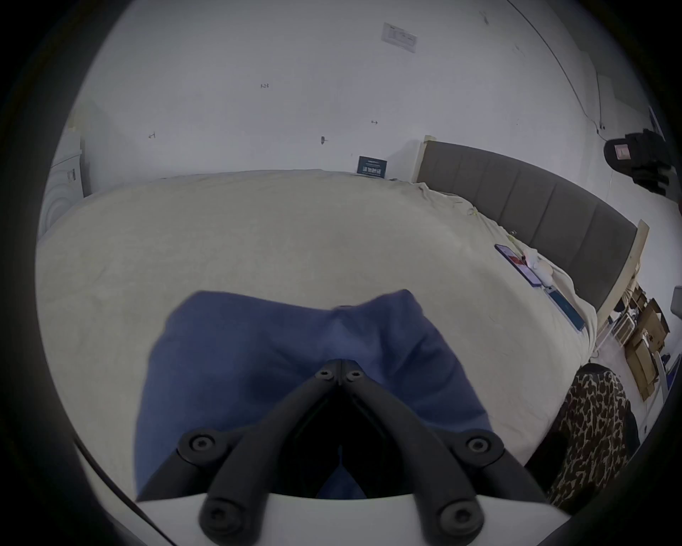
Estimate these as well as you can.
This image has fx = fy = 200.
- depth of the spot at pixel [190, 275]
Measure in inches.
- 8.0 in
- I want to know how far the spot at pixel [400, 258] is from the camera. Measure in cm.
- 31.3 cm
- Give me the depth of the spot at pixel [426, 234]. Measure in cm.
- 41.7 cm
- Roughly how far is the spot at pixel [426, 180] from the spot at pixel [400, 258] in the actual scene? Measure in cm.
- 91.6 cm
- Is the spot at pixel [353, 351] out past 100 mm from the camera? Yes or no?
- yes
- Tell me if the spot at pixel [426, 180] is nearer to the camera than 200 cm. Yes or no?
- yes
